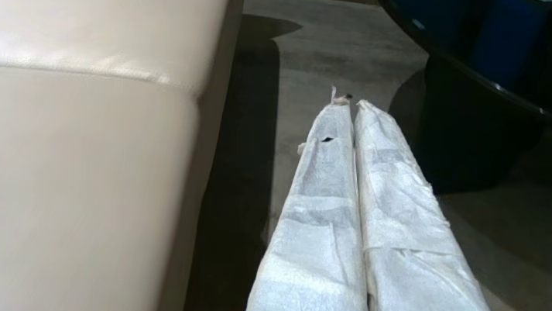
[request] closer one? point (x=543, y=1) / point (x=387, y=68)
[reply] Point (x=543, y=1).
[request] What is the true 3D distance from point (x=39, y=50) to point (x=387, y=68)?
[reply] Approximately 1.079 metres.
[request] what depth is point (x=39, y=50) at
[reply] Approximately 0.579 metres.
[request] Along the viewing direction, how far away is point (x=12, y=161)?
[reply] Approximately 0.435 metres.
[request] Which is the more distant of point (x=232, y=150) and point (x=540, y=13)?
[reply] Point (x=232, y=150).
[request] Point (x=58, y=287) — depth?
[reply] Approximately 0.350 metres.
